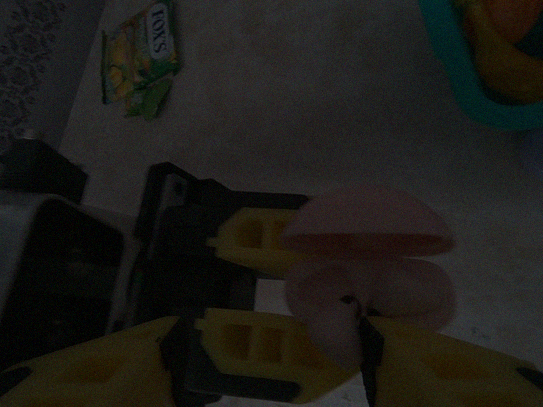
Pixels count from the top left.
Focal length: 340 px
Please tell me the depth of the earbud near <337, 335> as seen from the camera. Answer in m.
0.088 m.
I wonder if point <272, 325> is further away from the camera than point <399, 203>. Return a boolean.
True
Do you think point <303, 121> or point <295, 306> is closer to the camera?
Point <295, 306>.
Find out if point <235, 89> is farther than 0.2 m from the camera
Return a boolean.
True
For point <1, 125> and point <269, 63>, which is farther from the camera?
Point <1, 125>.
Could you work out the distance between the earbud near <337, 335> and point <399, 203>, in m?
0.038 m.
